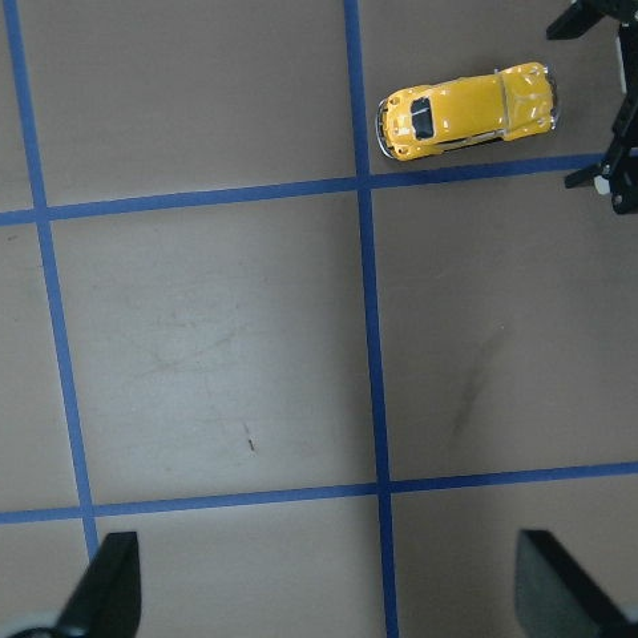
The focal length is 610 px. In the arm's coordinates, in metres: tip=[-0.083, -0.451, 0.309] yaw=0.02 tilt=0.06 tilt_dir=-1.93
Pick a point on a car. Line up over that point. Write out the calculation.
Car: at (507, 105)
Going straight down, the gripper lands at: (309, 329)
Offset right in the image: about 0.133 m
Offset up in the image: about 0.157 m
Image right, in the arm's axes = (cos(yaw), sin(yaw)) = (cos(0.02), sin(0.02)) = (1.000, 0.020)
Image up, in the arm's axes = (-sin(yaw), cos(yaw)) = (-0.020, 1.000)
Move = offset right * image right + offset up * image up = 0.133 * (1.000, 0.020) + 0.157 * (-0.020, 1.000) = (0.130, 0.160) m
New position = tip + move = (-0.083, -0.451) + (0.130, 0.160) = (0.047, -0.291) m
Length of the move = sqrt(0.130^2 + 0.160^2) = 0.206 m
Lined up already (within 0.02 m)? 0.206 >= 0.02, so no
